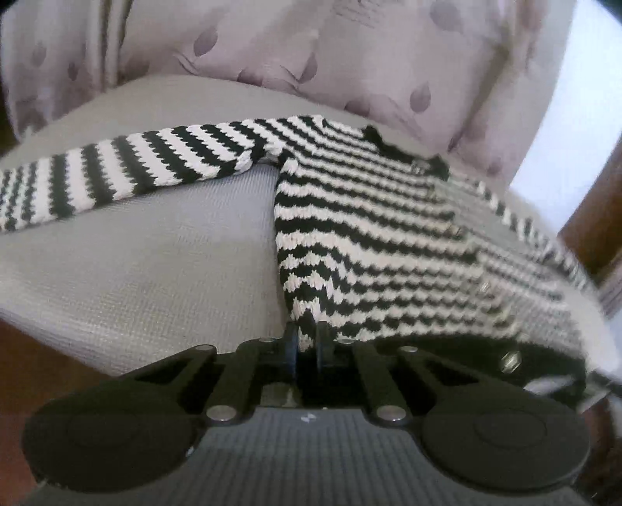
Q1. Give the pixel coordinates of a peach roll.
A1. I'd need a view that shows the peach roll, and this one doesn't.

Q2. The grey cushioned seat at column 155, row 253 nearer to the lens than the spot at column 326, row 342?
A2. No

